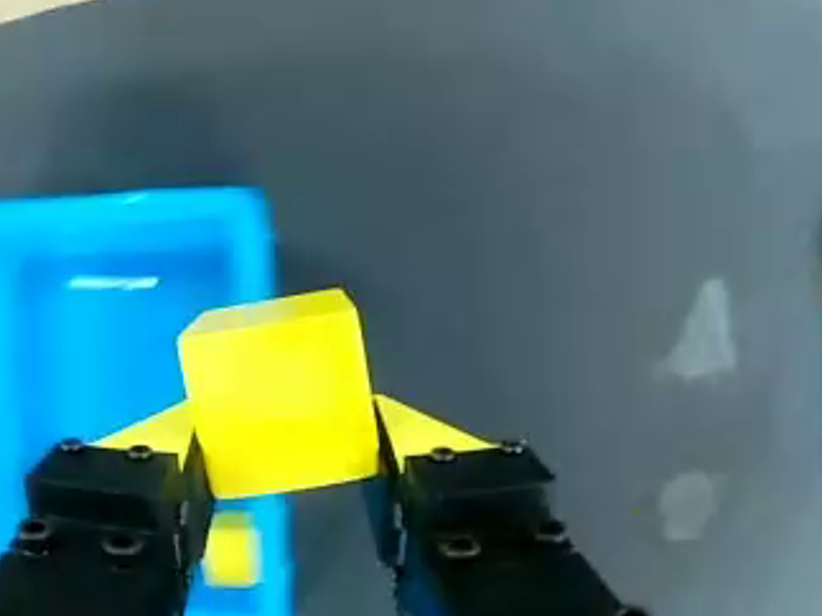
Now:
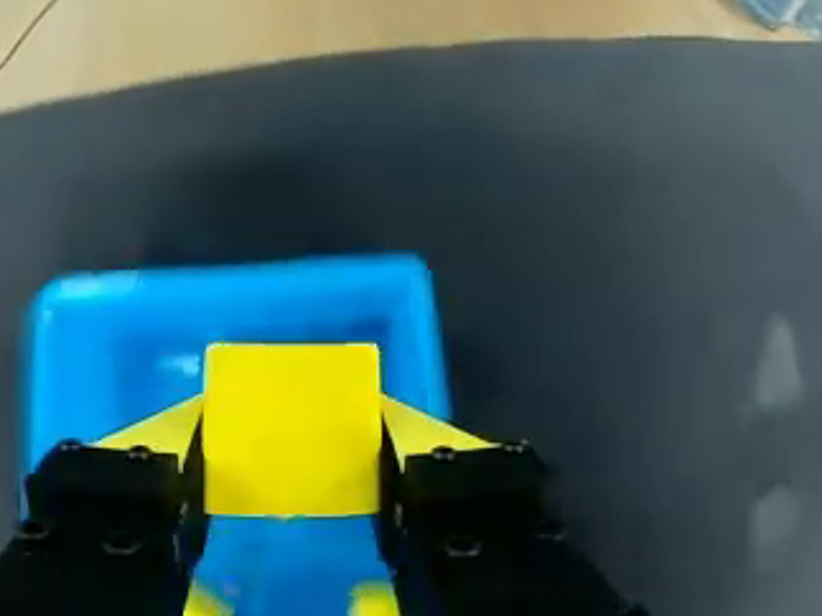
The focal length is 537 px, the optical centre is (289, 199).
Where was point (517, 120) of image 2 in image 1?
[420, 44]
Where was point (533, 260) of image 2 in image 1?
[421, 193]
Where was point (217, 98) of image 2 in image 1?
[118, 24]
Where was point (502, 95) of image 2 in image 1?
[406, 17]
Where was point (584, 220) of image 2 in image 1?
[483, 152]
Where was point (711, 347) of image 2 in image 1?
[622, 301]
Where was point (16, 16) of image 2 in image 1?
out of view
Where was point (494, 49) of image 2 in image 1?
out of view
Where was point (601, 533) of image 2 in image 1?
hidden
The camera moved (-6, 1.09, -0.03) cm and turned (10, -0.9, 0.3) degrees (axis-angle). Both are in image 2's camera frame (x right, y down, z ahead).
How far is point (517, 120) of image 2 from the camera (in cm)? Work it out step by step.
Same point in image 1: (420, 44)
Lens distortion: too large to triangulate
Depth ~ 30.8 cm
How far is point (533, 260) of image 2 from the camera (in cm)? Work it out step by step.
Same point in image 1: (421, 193)
Lens distortion: too large to triangulate
Depth ~ 27.2 cm
